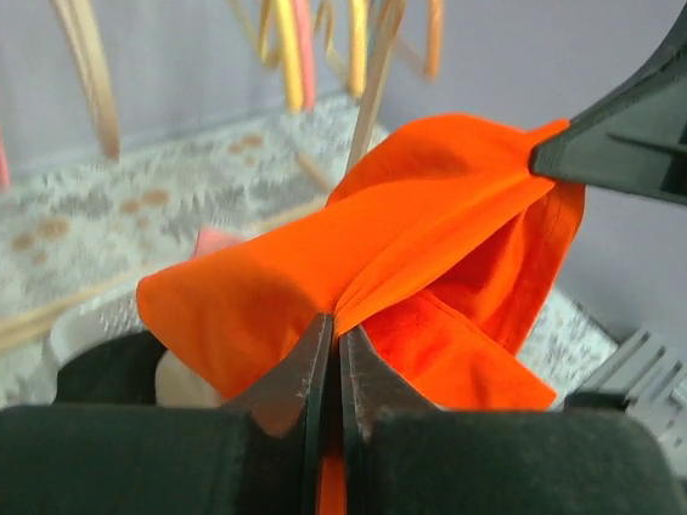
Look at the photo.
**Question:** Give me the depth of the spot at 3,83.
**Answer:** Approx. 63.0 cm

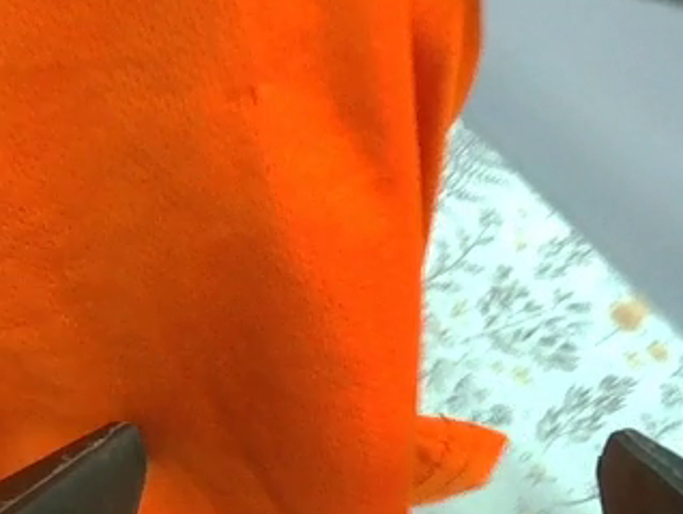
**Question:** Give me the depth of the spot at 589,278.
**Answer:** Approx. 67.6 cm

